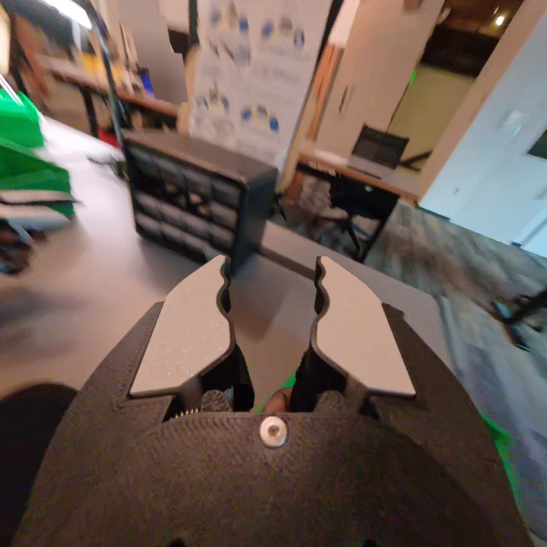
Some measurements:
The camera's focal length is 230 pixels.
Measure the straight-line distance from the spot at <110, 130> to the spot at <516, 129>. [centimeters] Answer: 515.4 cm
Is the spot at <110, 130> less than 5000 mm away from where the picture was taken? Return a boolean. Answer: true
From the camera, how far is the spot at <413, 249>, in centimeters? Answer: 269.5 cm
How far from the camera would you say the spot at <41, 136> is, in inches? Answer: 29.0 in
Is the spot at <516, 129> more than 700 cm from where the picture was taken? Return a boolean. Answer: false
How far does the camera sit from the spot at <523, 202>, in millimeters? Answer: 3453 mm
